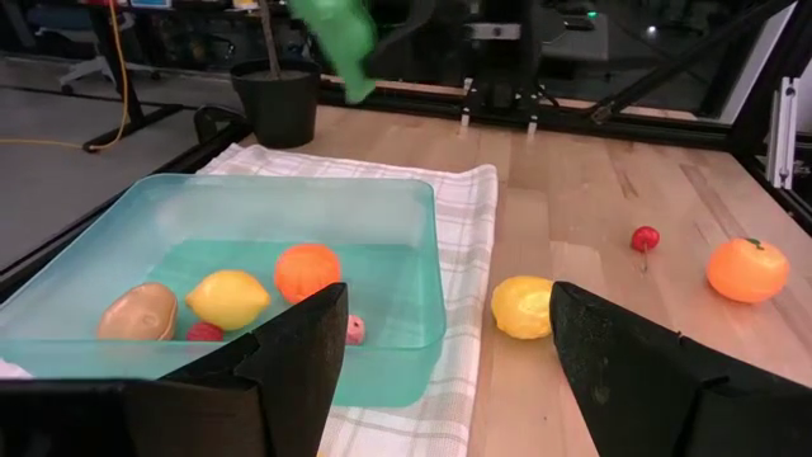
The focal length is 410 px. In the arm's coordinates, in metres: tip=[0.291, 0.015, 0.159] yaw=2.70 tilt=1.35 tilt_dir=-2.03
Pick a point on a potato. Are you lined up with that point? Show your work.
Potato: pixel (140, 311)
Where the gripper would land, going straight down: below the image
Error right in the image ≈ -0.177 m
Error up in the image ≈ 0.112 m
Image right, in the arm's axes = (cos(yaw), sin(yaw)) = (cos(2.70), sin(2.70)) = (-0.904, 0.427)
Image up, in the arm's axes = (-sin(yaw), cos(yaw)) = (-0.427, -0.904)
Move = error right × image right + error up × image up = -0.177 × (-0.904, 0.427) + 0.112 × (-0.427, -0.904) = (0.112, -0.177) m
Goal = tip + move = (0.291, 0.015) + (0.112, -0.177) = (0.403, -0.162) m
Distance to move = √(0.112² + (-0.177)²) = 0.209 m
Lined up (within 0.02 m)? 0.209 ≥ 0.02, so no
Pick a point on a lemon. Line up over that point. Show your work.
Lemon: pixel (229, 298)
Where the gripper would land, going straight down: below the image
Error right in the image ≈ -0.127 m
Error up in the image ≈ 0.131 m
Image right, in the arm's axes = (cos(yaw), sin(yaw)) = (cos(2.70), sin(2.70)) = (-0.904, 0.427)
Image up, in the arm's axes = (-sin(yaw), cos(yaw)) = (-0.427, -0.904)
Move = error right × image right + error up × image up = -0.127 × (-0.904, 0.427) + 0.131 × (-0.427, -0.904) = (0.059, -0.173) m
Goal = tip + move = (0.291, 0.015) + (0.059, -0.173) = (0.350, -0.158) m
Distance to move = √(0.059² + (-0.173)²) = 0.183 m
Already lined up (within 0.02 m)? 0.183 ≥ 0.02, so no
